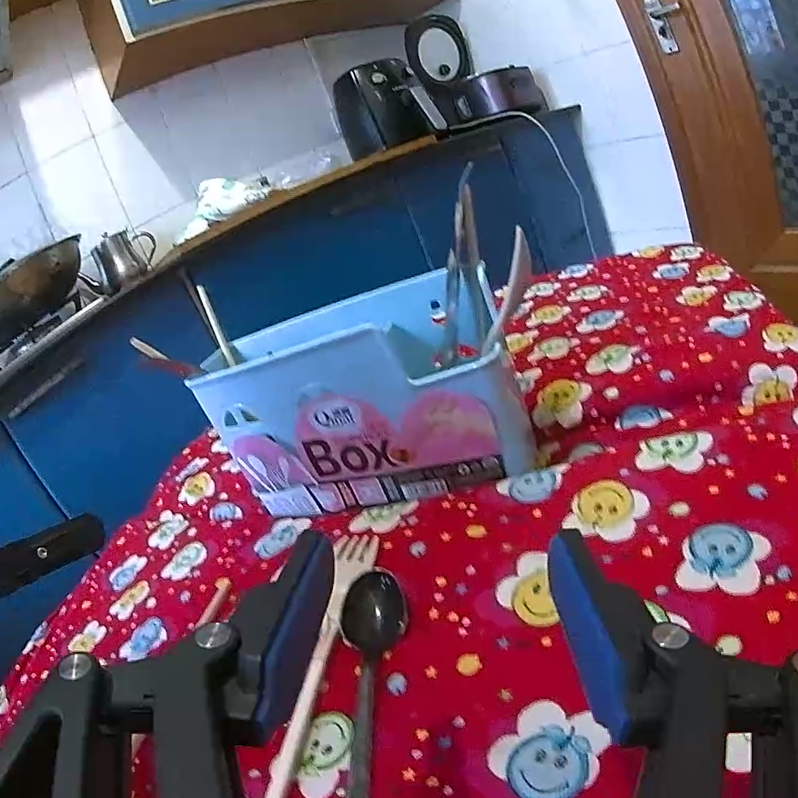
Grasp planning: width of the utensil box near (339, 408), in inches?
Probably around 5.0 inches.
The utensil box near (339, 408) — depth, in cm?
26.1 centimetres, roughly.
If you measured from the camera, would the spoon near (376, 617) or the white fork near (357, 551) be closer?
It looks like the spoon is nearer.
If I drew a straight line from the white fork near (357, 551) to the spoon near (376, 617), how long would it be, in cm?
They're about 4.9 centimetres apart.
